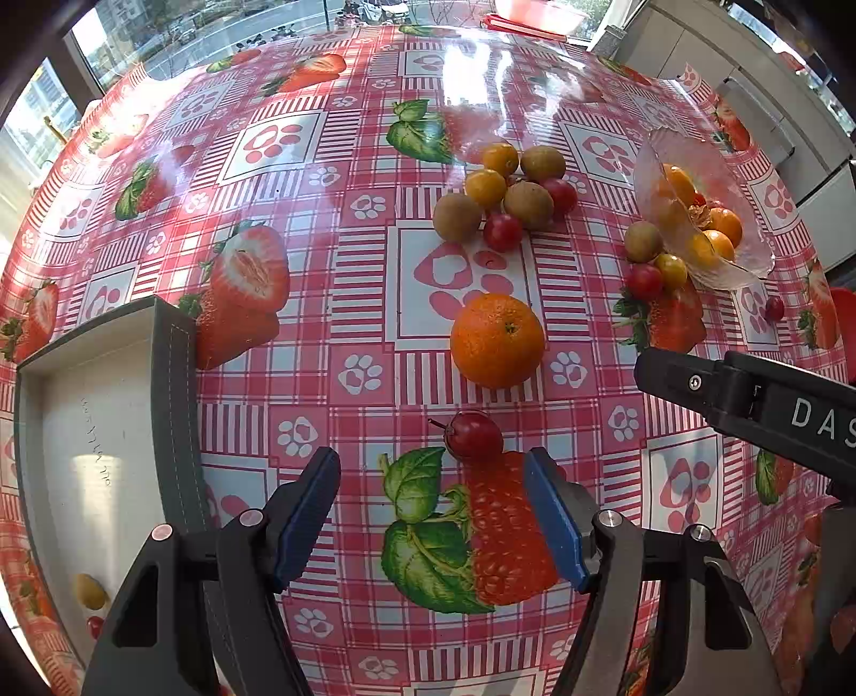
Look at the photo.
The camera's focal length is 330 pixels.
How much is the width of the red cherry tomato (millimetres)? Roughly is fine.
22

How much is the width of the orange (millimetres)? Roughly is fine.
38

Which of the tablecloth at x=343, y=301 or the orange is the shorter distance from the camera?
orange

Tell me the distance from the viewpoint to the red cherry tomato. Measure in millimetres. Roughly is fine.
123

camera to the grey tray distance pls
Measure in millimetres. Roughly is fine.
118

